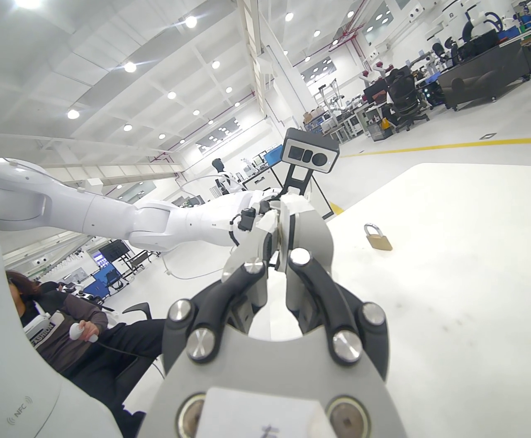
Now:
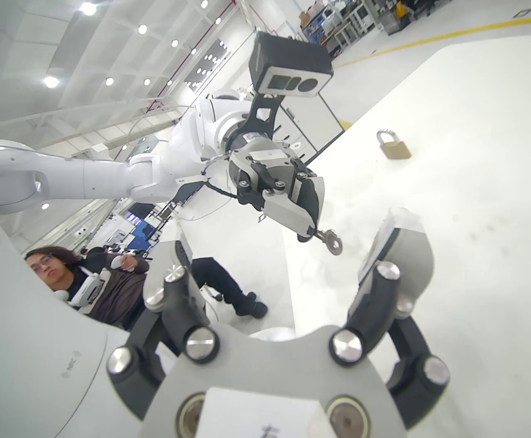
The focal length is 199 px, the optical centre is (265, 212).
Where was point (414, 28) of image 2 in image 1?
[395, 139]
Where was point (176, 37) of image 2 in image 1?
[198, 108]
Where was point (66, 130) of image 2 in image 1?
[69, 159]
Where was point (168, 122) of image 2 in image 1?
[170, 173]
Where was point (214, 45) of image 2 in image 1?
[229, 121]
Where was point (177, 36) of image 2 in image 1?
[200, 107]
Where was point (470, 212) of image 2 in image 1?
[443, 305]
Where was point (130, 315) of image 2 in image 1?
[69, 370]
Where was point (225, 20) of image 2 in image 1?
[243, 105]
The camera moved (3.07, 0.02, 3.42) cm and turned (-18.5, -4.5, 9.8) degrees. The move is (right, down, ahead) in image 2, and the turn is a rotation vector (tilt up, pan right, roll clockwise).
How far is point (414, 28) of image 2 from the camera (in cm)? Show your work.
Same point in image 1: (395, 139)
Lens distortion: too large to triangulate
Estimated depth ≈ 303.2 cm
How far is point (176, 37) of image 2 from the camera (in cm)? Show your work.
Same point in image 1: (198, 108)
Lens distortion: too large to triangulate
Estimated depth ≈ 469.4 cm
